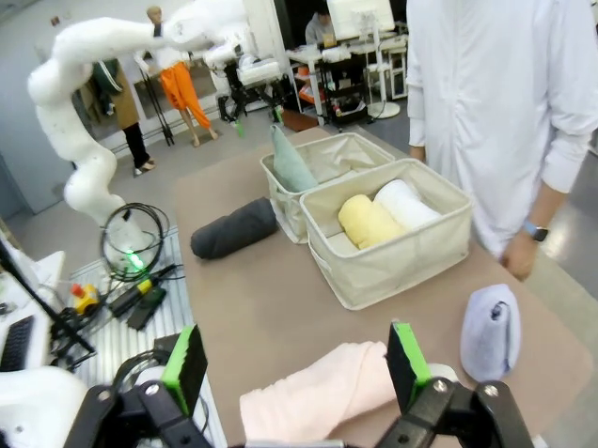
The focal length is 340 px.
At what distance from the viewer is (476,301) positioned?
0.512m

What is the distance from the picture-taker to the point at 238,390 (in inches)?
20.44

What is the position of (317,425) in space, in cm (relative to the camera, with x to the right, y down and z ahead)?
(2.4, 26.1, 38.8)

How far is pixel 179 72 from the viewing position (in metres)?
3.120

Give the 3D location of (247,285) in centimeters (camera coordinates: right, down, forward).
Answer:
(-10.8, 13.1, 70.6)

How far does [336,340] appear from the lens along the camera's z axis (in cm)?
56.3

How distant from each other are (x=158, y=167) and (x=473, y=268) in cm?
341.3

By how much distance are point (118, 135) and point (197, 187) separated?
339.3 cm

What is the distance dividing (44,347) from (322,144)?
1024 mm

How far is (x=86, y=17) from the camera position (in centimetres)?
291.8

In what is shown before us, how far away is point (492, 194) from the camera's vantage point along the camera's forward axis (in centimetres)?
64.1

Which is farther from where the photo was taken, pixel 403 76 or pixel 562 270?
pixel 403 76

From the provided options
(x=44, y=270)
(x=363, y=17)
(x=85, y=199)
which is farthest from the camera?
(x=363, y=17)

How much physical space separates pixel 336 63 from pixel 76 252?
9.257 ft

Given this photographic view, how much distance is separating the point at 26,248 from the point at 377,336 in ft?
12.095

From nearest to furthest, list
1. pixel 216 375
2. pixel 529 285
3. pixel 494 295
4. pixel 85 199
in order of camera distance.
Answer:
pixel 494 295
pixel 216 375
pixel 85 199
pixel 529 285

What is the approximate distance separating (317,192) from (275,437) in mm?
467

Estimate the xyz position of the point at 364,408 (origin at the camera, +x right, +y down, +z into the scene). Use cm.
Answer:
(9.0, 25.4, 41.8)

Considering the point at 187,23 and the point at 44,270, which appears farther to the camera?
the point at 44,270

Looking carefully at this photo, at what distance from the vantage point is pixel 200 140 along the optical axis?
3760mm

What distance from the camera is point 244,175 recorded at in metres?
1.083

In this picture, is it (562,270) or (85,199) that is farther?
(562,270)

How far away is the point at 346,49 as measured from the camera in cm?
282.7
